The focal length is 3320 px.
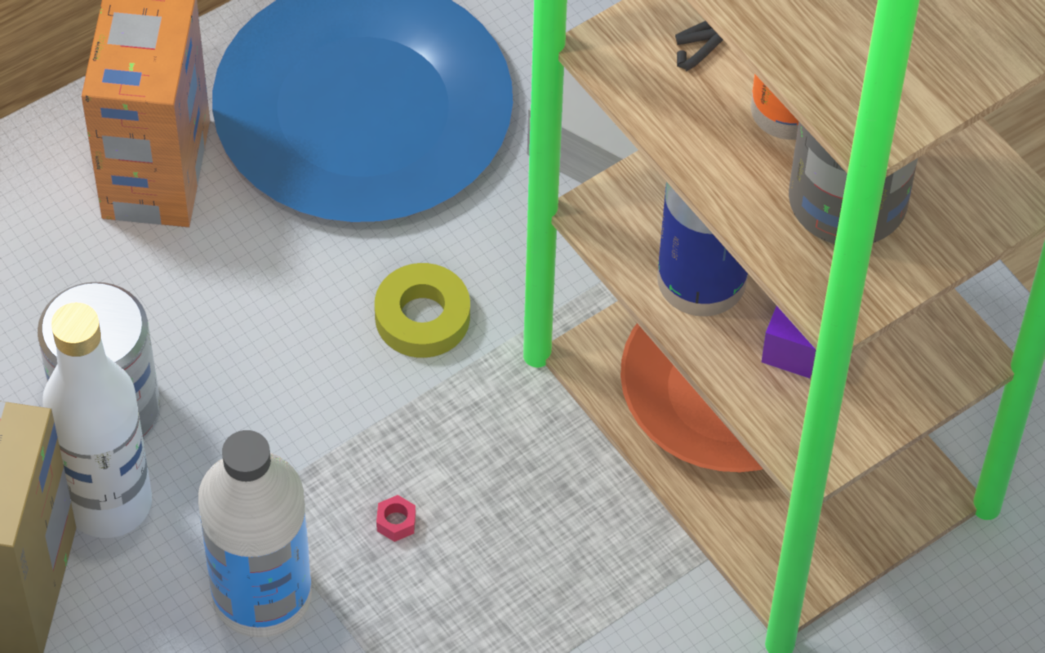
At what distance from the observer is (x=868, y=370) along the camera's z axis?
2.12m

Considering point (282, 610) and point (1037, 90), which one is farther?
point (1037, 90)

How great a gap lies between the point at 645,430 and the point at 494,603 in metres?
0.16

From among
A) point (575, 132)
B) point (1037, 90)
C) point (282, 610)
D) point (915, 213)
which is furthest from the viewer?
point (1037, 90)

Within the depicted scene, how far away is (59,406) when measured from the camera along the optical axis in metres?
2.13

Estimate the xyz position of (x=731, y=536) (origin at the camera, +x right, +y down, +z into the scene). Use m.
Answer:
(0.142, 0.143, 2.258)

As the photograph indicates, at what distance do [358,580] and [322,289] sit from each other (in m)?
0.24

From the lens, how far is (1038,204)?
1968mm

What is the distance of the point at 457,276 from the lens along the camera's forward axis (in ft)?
7.72

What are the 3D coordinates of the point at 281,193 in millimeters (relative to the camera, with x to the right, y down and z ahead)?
(-174, -96, 2393)

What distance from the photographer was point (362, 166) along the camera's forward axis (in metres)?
2.42

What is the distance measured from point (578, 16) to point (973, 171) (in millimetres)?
583

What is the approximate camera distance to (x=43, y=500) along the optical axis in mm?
2142

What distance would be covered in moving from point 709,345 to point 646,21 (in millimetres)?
223

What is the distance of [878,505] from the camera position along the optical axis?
2273 mm

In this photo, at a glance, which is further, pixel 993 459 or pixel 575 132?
pixel 575 132

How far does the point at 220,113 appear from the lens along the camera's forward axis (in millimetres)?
2428
